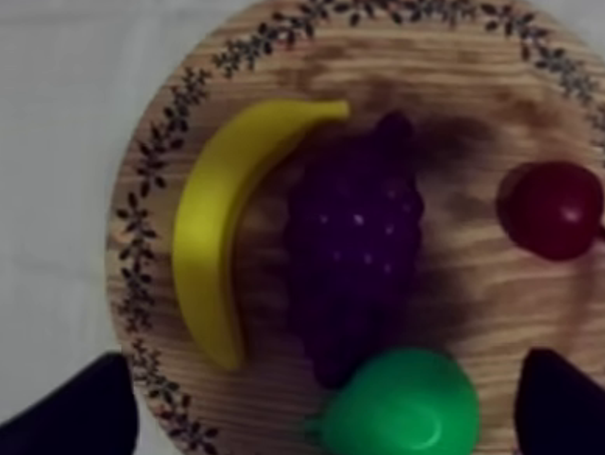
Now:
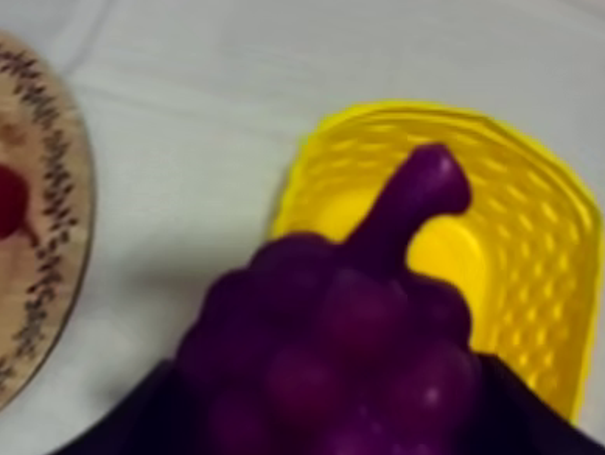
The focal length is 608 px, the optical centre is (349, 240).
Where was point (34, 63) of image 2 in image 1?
[534, 16]
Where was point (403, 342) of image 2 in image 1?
on the gripper
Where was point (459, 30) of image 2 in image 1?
out of view
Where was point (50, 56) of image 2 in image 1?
[538, 5]
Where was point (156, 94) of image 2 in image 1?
out of view
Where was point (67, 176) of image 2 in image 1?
out of view
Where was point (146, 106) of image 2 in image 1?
out of view
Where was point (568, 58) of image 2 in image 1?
out of view
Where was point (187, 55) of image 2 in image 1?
out of view
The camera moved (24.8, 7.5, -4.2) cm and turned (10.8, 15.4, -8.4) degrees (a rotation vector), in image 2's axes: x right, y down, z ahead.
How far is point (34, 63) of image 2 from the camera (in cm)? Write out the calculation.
Match in image 1: (534, 16)
Lens distortion: too large to triangulate
Depth by eye ≈ 37.3 cm
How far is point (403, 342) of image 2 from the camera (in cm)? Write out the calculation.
Match in image 1: it moves with the camera, so can't triangulate
Depth by eye ≈ 9.9 cm
